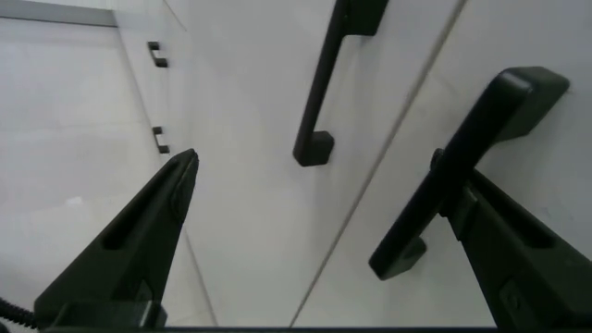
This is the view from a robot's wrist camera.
Q: Checking: how far is the point at (215, 18) from my camera right now in centimetres?
A: around 32.1 centimeters
Q: Say the depth of the point at (527, 140). [centimetres]
A: around 9.1 centimeters
Q: How far is the point at (182, 297) from where the picture was taken in centimetres?
A: around 66.9 centimeters
Q: How far is the point at (483, 307) from me, looking through this camera in centimetres?
A: around 11.1 centimeters
